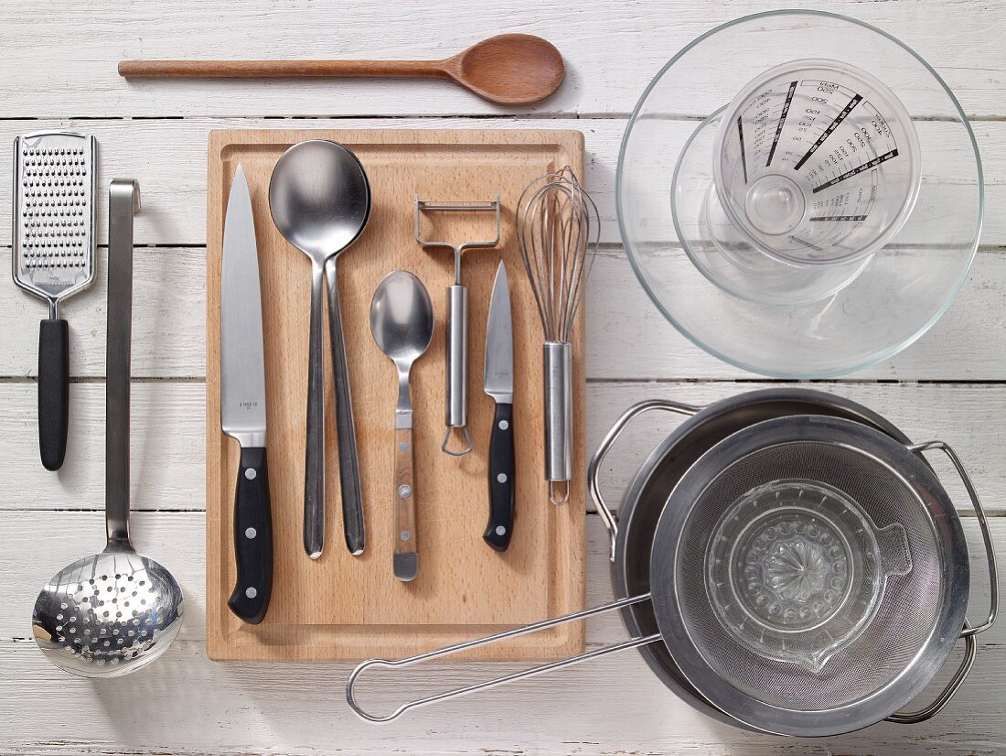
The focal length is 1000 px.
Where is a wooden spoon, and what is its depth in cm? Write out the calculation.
Location: (465, 68)
Endpoints: (119, 68), (562, 68)
Size in the image = 562 - 119 = 443 px
Real size ~ 30.4 cm
Depth = focal length * real size / size in the image = 1000 * 30.4 / 443 = 68.6 cm
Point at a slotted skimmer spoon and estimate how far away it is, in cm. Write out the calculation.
Location: (112, 582)
Endpoints: (103, 675), (128, 183)
Size in the image = sqrt((128 - 103)**2 + (675 - 183)**2) = 493 px
Real size ~ 32.9 cm
Depth = focal length * real size / size in the image = 1000 * 32.9 / 493 = 66.7 cm
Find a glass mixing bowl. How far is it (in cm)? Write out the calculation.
Location: (801, 194)
Endpoints: (674, 59), (925, 330)
Size in the image = sqrt((925 - 674)**2 + (330 - 59)**2) = 369 px
Real size ~ 22.6 cm
Depth = focal length * real size / size in the image = 1000 * 22.6 / 369 = 61.2 cm
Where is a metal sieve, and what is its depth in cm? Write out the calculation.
Location: (859, 634)
Endpoints: (351, 675), (989, 544)
Size in the image = sqrt((989 - 351)**2 + (675 - 544)**2) = 651 px
Real size ~ 38.8 cm
Depth = focal length * real size / size in the image = 1000 * 38.8 / 651 = 59.6 cm
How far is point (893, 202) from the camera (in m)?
0.609
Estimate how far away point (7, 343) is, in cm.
70.1
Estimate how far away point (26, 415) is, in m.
0.702
